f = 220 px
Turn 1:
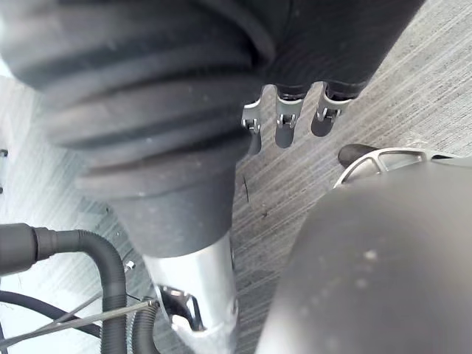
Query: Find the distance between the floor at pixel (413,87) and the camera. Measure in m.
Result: 0.514 metres.
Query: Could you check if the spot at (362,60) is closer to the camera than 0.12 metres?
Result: Yes.
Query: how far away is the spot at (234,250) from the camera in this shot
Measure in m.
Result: 0.752 metres.
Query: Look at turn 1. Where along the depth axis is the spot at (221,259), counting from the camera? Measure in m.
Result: 0.083 metres.
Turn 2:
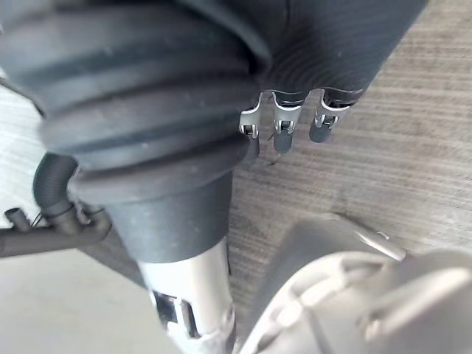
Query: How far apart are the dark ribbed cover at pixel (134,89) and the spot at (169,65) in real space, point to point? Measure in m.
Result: 0.008 metres.
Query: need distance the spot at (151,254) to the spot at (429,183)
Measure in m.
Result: 0.643 metres.
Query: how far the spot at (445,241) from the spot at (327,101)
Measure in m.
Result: 0.559 metres.
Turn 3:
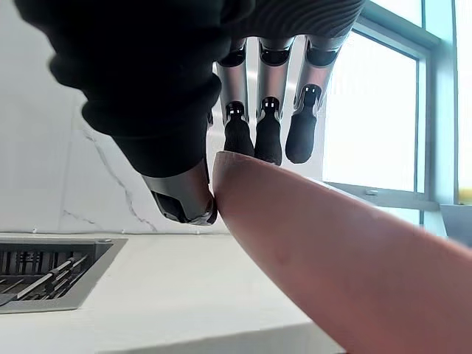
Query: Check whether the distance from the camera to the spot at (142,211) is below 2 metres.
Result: Yes.
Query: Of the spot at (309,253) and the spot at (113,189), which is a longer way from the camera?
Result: The spot at (113,189).
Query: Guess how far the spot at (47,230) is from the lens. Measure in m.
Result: 0.541 metres.
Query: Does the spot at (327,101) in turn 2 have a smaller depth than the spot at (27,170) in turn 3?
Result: Yes.
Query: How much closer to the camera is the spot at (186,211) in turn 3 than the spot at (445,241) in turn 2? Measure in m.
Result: 0.412 metres.
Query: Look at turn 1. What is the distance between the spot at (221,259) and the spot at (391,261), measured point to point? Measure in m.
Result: 0.068 metres.
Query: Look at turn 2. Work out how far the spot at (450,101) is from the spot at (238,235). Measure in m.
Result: 0.600 metres.
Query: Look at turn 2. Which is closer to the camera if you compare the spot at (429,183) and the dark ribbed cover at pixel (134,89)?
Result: The dark ribbed cover at pixel (134,89).
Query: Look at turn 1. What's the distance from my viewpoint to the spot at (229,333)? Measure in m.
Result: 0.092 metres.
